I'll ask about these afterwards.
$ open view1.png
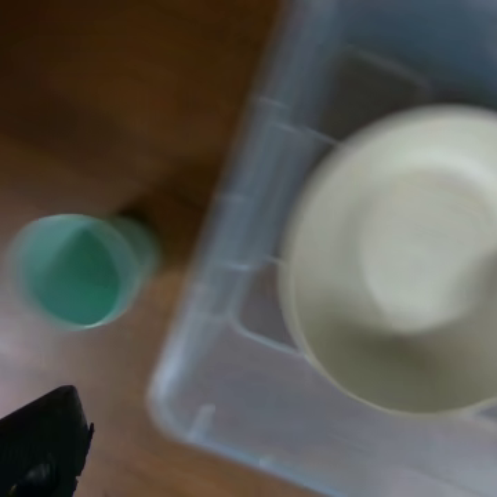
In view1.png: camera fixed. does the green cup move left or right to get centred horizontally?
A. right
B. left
A. right
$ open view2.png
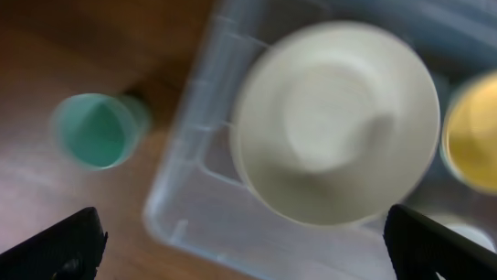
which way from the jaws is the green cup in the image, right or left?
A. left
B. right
A. left
